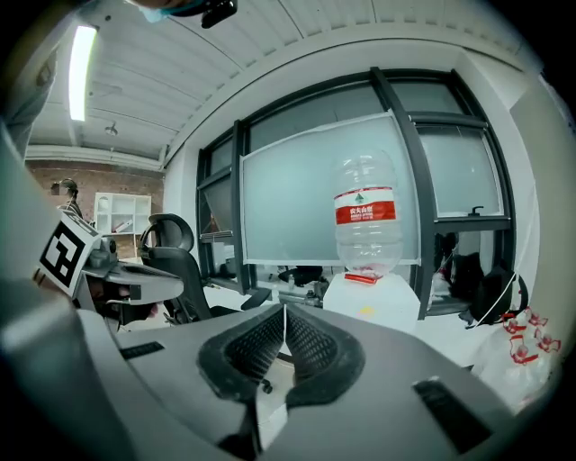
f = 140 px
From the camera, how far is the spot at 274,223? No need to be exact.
125 cm
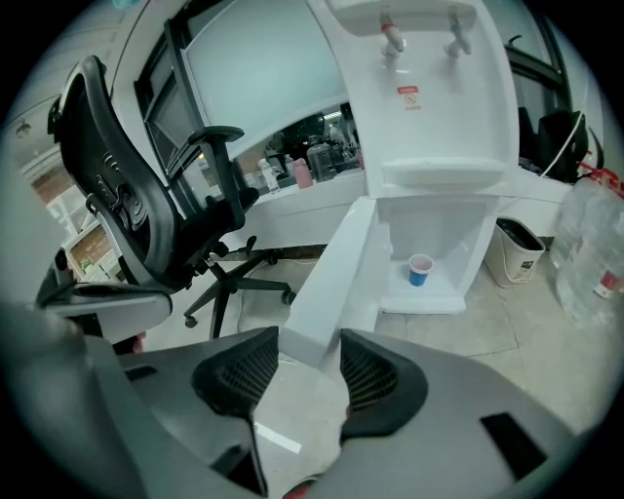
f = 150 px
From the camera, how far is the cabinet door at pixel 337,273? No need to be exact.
12 cm
